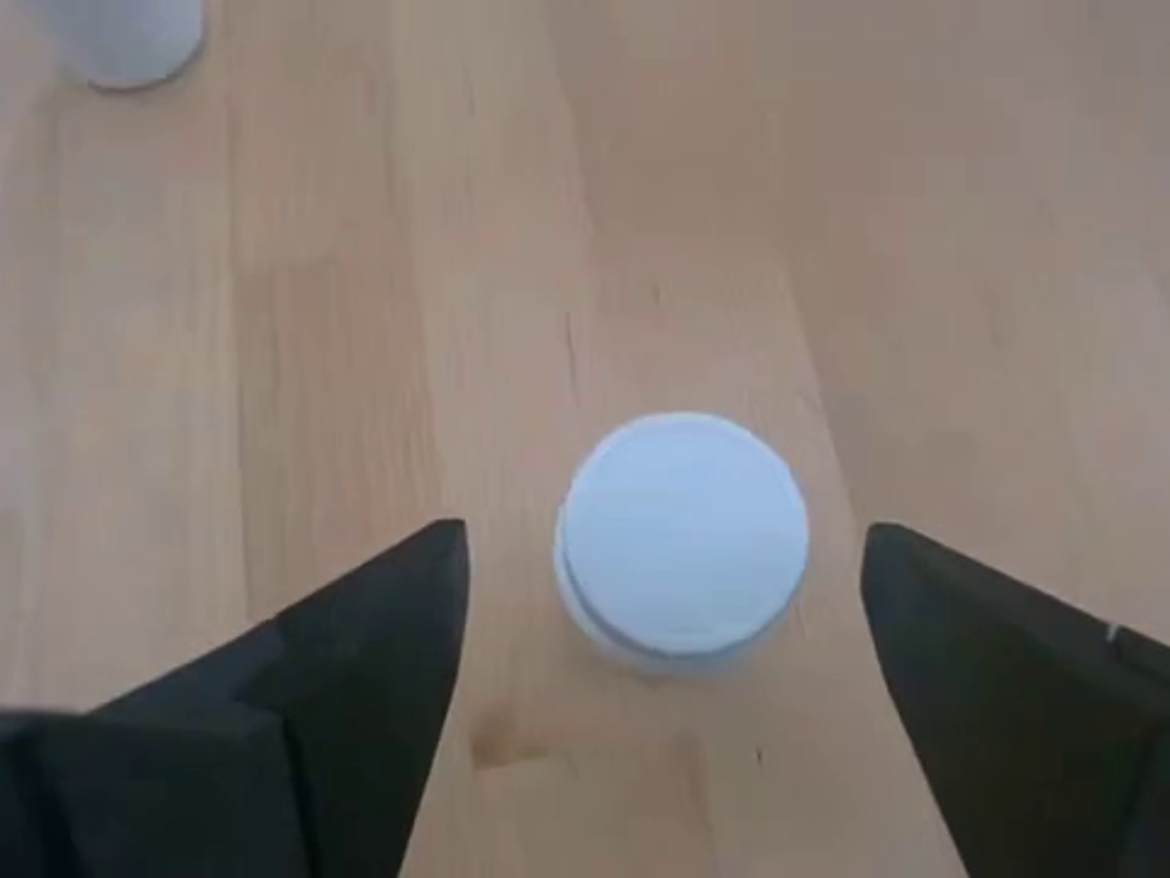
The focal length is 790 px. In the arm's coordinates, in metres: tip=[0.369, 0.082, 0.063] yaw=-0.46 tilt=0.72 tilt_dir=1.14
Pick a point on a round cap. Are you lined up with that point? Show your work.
Round cap: at (681, 530)
Going straight down, the gripper lands at: (669, 572)
Error right in the picture ≈ 0.001 m
Error up in the picture ≈ 0.004 m
Picture right, in the arm's axes = (cos(yaw), sin(yaw)) = (cos(-0.46), sin(-0.46)) = (0.896, -0.444)
Picture up, in the arm's axes = (-sin(yaw), cos(yaw)) = (0.444, 0.896)
Move = error right × picture right + error up × picture up = 0.001 × (0.896, -0.444) + 0.004 × (0.444, 0.896) = (0.003, 0.003) m
Target = tip + move = (0.369, 0.082) + (0.003, 0.003) = (0.372, 0.085) m
Length of the move = √(0.003² + 0.003²) = 0.004 m
Lined up (within 0.02 m)? 0.004 < 0.02, so yes
